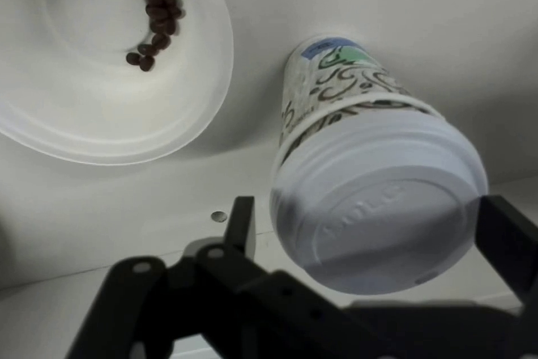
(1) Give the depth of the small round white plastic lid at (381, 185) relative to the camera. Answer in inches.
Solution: 5.7 inches
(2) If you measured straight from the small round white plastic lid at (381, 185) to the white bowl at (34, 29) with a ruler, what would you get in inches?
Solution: 9.0 inches
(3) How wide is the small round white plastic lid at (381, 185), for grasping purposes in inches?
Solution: 3.2 inches
